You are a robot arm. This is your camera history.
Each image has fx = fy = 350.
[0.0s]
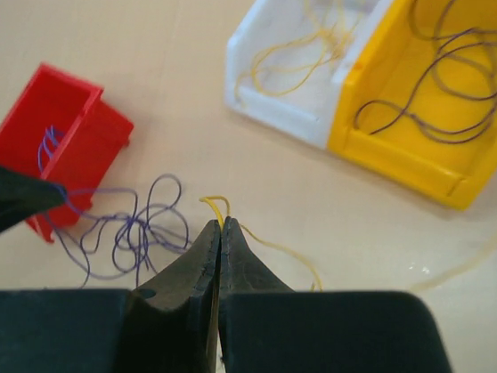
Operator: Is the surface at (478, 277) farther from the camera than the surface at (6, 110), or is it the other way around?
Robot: the surface at (6, 110)
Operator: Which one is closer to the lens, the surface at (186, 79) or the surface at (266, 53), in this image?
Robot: the surface at (266, 53)
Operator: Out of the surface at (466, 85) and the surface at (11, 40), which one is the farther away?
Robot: the surface at (11, 40)
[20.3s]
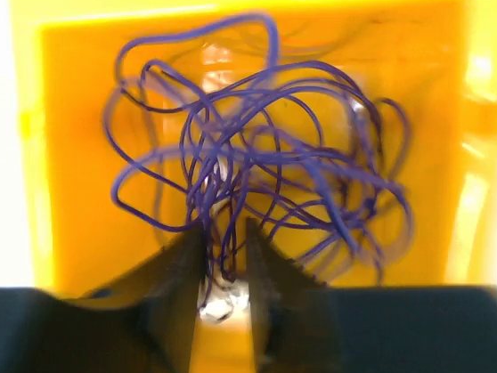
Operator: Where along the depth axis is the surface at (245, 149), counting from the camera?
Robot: 15.1 cm
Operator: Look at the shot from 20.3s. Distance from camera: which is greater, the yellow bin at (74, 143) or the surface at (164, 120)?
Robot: the surface at (164, 120)
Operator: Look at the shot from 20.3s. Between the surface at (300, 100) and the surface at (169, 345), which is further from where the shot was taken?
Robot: the surface at (300, 100)
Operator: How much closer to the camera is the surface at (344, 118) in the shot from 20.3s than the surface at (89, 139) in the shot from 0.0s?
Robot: 23.2 cm
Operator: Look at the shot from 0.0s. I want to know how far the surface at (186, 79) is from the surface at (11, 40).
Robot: 38.4 cm
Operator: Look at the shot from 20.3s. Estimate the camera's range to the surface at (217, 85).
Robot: 15.4 cm
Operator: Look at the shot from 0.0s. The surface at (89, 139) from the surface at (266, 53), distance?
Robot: 21.3 cm
